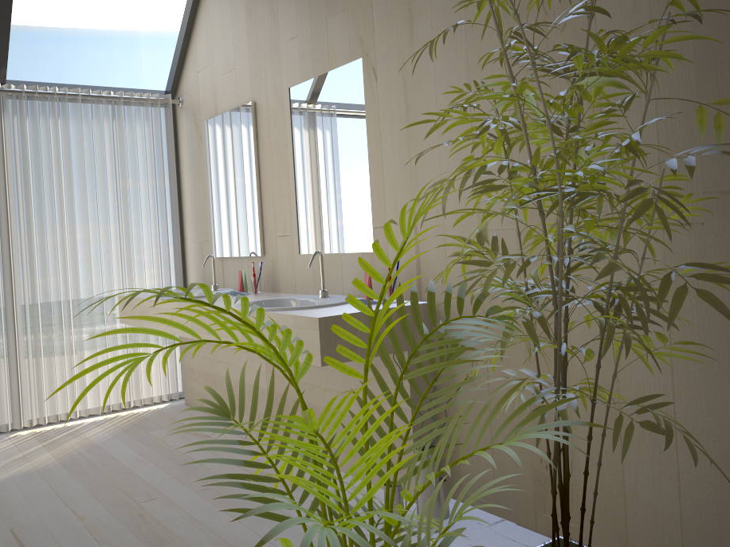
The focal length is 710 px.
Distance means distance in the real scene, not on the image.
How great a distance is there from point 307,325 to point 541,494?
3.28 feet

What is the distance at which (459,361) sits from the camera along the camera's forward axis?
4.07ft

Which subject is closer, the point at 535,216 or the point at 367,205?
the point at 535,216

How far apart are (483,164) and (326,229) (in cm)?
197

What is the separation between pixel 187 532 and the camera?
265 cm

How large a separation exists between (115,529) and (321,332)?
1115 mm

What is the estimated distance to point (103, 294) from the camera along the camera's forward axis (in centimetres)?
449

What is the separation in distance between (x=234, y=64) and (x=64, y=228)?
4.85 feet

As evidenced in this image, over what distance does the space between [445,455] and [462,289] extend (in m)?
0.36

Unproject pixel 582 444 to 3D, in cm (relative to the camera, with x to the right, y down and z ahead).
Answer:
(69, 55, 229)

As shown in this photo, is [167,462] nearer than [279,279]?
Yes

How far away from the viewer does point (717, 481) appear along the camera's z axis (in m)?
1.94

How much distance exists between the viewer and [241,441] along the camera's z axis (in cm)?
134

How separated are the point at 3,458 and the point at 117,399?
0.89 metres

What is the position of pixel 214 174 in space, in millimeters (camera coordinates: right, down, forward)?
(-938, -617, 4366)

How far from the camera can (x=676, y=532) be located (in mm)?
2056

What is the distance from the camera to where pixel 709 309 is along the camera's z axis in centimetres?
191

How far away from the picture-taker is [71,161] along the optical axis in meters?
4.35

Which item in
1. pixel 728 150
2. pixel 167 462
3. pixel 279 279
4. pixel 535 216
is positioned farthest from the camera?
pixel 279 279

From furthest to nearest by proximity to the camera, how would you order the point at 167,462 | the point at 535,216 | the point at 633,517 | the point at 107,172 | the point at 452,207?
the point at 107,172
the point at 167,462
the point at 452,207
the point at 535,216
the point at 633,517

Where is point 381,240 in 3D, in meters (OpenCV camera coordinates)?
(0.07, -0.15, 3.07)

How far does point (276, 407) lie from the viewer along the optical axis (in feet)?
12.1

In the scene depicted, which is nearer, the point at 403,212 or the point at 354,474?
the point at 403,212
